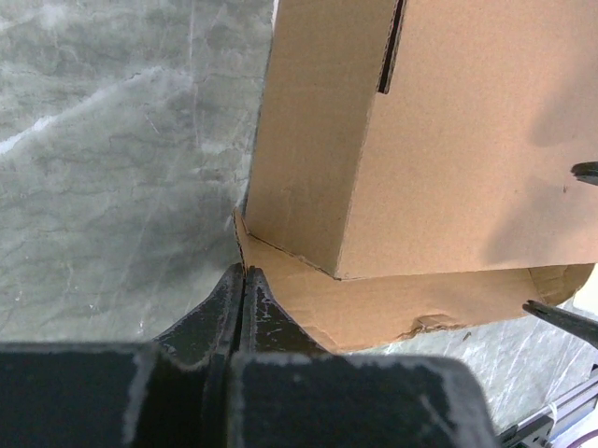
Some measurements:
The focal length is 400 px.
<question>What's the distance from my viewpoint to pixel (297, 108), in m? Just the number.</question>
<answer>0.152</answer>
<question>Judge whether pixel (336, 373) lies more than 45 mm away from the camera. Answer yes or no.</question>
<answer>No</answer>
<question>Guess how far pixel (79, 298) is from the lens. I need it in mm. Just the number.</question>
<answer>146</answer>
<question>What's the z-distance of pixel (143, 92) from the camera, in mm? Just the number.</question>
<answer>142</answer>
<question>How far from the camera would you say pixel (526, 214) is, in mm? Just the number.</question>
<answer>204</answer>
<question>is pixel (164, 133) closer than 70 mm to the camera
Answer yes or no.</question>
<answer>No</answer>
